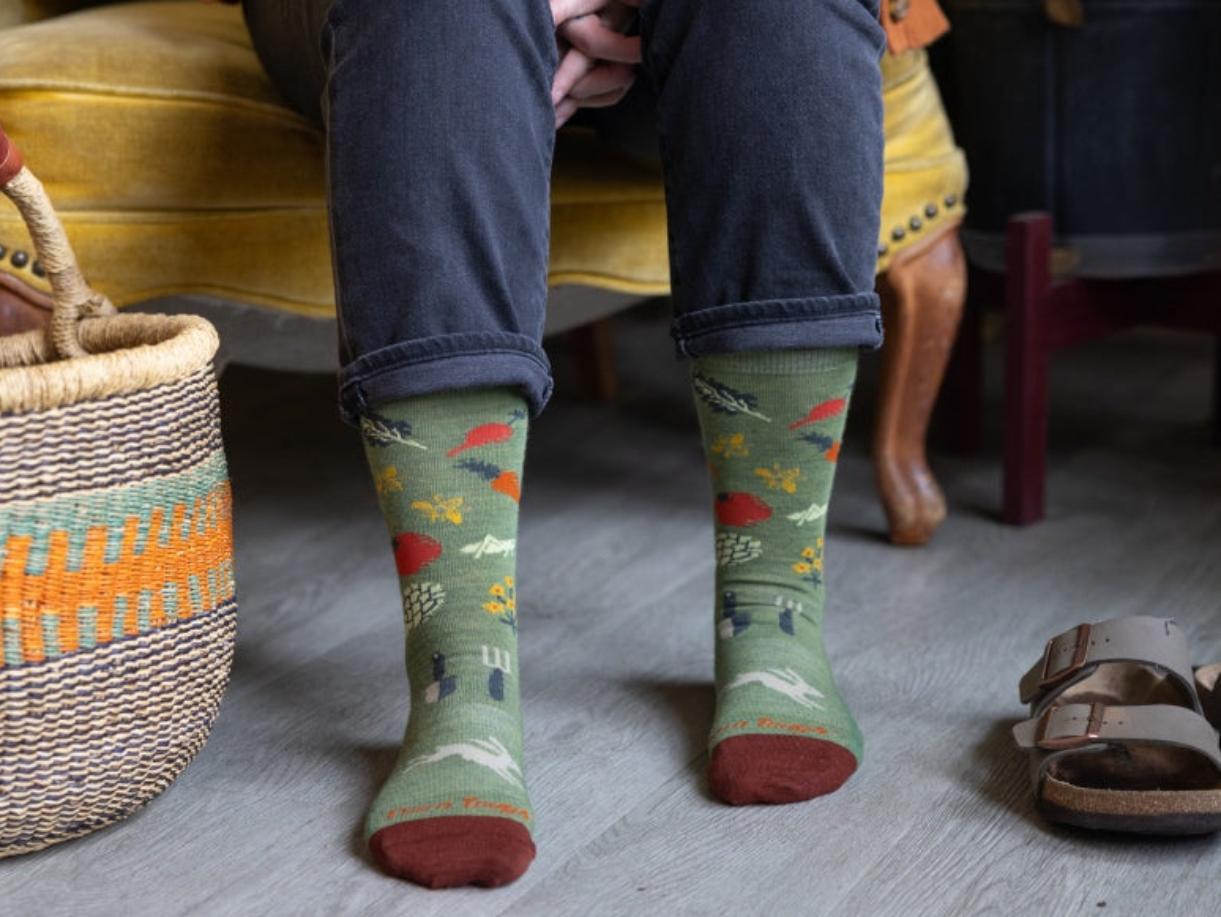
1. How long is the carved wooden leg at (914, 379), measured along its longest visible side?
~0.25 m.
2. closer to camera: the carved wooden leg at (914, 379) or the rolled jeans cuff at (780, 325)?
The rolled jeans cuff.
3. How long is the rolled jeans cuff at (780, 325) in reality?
~0.13 m.
